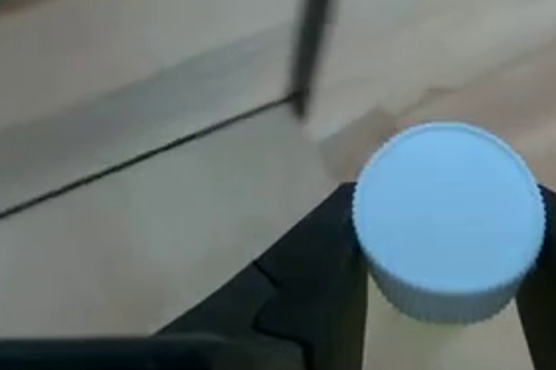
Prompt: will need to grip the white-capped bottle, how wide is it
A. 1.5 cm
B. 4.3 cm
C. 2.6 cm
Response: C. 2.6 cm

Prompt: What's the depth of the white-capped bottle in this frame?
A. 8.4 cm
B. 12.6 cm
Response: A. 8.4 cm

